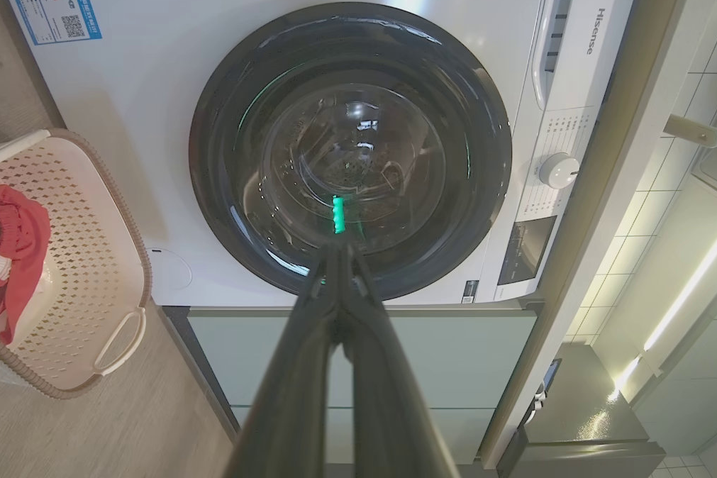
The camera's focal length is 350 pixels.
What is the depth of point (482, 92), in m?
0.454
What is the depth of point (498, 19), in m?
0.424
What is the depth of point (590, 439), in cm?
107.6
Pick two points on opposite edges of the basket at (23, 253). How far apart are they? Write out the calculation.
True span ≈ 25.1 cm
Endpoints: (23, 137), (23, 384)
Span in pixels = 384 − 137 = 247 px
